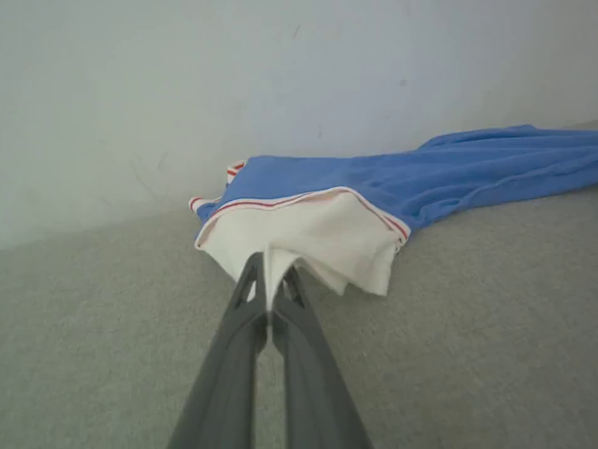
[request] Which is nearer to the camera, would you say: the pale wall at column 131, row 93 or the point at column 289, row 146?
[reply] The pale wall at column 131, row 93.
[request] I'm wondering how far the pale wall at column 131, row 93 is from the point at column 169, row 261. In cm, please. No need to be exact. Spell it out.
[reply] Twenty-three centimetres.
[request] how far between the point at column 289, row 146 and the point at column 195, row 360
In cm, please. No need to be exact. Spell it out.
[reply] Thirty-four centimetres.
